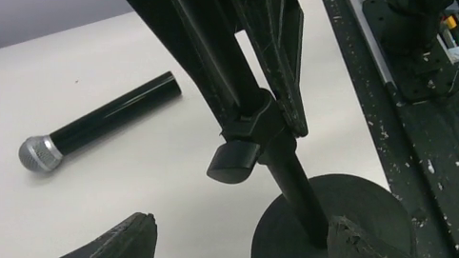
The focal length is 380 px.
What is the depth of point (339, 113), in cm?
46.6
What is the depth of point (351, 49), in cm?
52.0
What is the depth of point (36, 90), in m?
0.616
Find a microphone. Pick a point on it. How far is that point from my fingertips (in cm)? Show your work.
Where the fingertips would meet: at (241, 224), depth ≈ 14.9 cm
Microphone: at (42, 154), depth ≈ 48.2 cm
Ahead = object depth - fingertip depth = 48.2 - 14.9 = 33.3 cm
Right of the fingertips ≈ -26.5 cm
Down from the fingertips ≈ -4.9 cm
Straight-line distance = √(ahead² + right² + down²) = √(33.3² + (-26.5)² + (-4.9)²) = 42.8 cm
